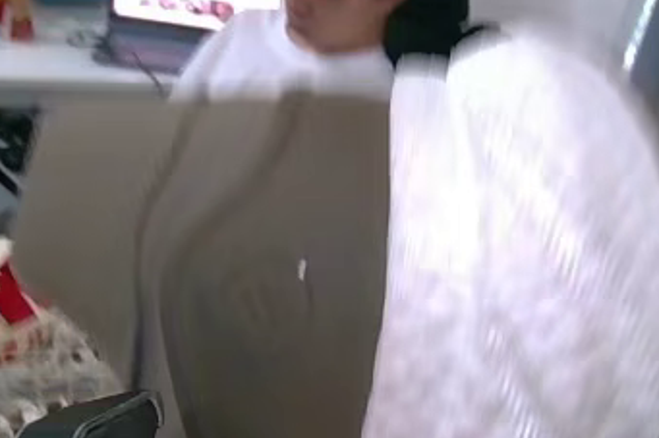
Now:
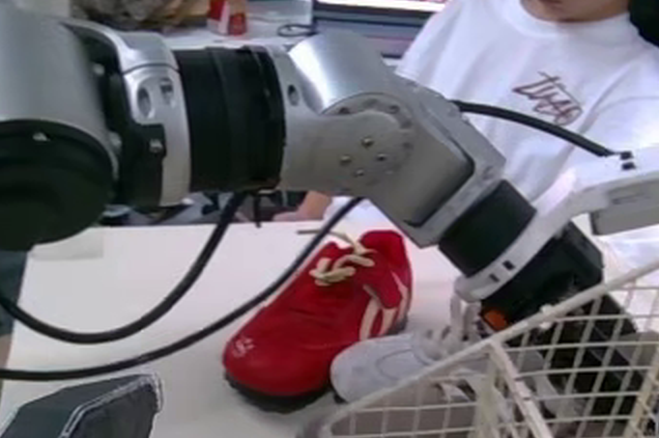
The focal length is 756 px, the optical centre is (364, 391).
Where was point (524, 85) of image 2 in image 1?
hidden
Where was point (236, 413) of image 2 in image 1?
out of view
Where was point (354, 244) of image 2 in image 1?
out of view
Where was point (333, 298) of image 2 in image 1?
out of view
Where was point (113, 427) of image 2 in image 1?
on the gripper
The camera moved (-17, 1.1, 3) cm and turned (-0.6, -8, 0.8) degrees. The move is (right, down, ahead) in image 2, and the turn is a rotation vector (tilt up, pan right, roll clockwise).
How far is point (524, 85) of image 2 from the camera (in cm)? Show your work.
Match in image 1: hidden, so can't triangulate
Depth by eye: about 91.0 cm
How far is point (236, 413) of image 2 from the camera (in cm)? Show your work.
Match in image 1: out of view, so can't triangulate
Depth by eye: about 44.8 cm
